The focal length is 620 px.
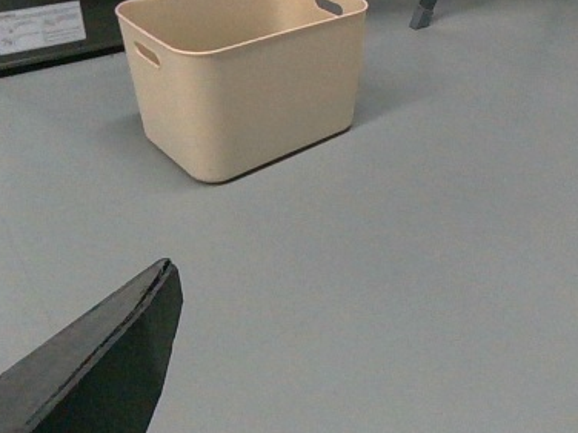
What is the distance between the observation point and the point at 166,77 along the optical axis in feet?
3.151

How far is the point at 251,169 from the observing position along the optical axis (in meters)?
1.067

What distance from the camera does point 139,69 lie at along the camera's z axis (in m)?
1.021

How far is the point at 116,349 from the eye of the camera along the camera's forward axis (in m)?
0.084

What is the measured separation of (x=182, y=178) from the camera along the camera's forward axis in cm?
105.7

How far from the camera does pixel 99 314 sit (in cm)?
8.9

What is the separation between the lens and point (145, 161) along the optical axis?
110.6 centimetres

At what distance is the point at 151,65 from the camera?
0.981 metres

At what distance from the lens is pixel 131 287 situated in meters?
0.095
